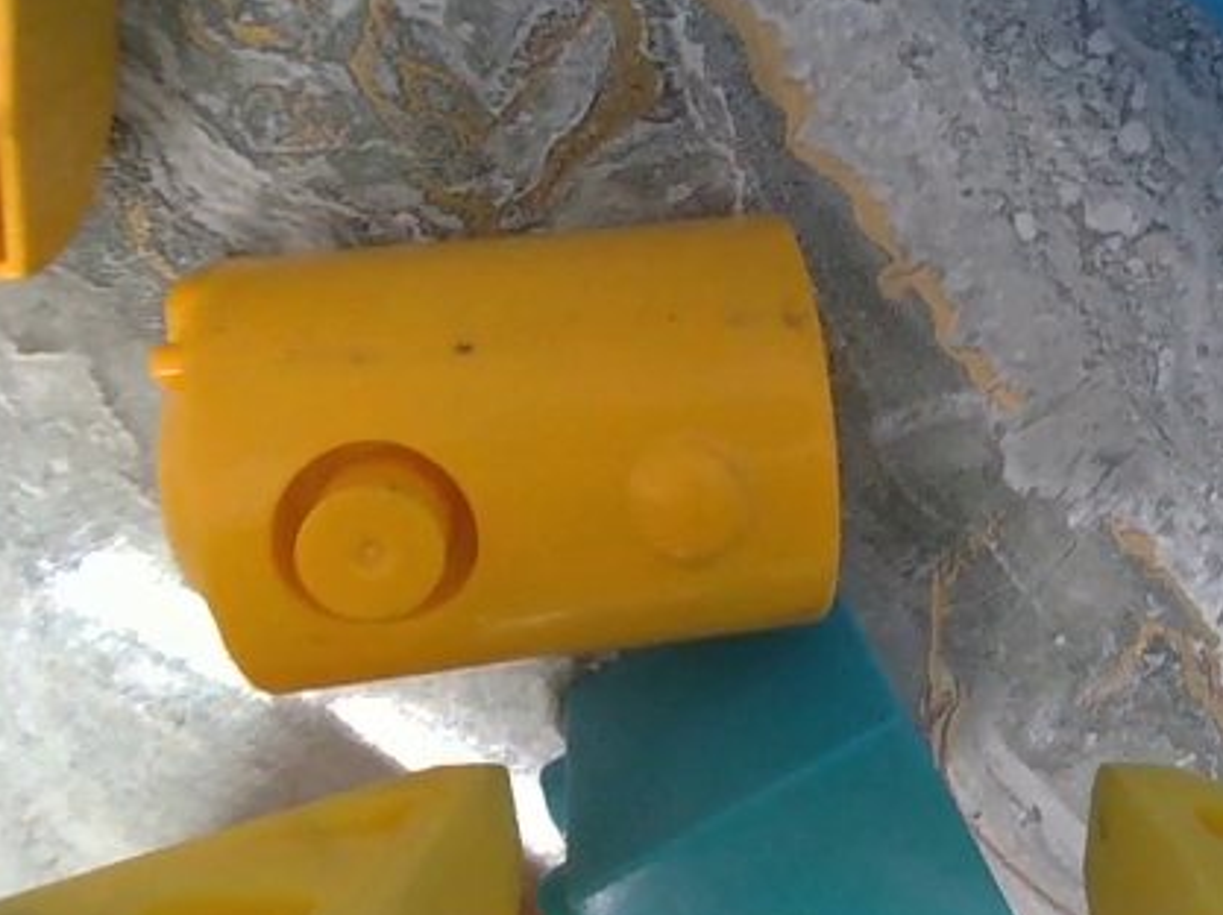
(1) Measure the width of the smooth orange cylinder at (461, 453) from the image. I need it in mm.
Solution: About 31mm.
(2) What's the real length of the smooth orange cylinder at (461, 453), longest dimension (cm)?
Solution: About 4.6cm.
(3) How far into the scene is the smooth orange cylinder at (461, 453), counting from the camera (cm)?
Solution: About 7.7cm.
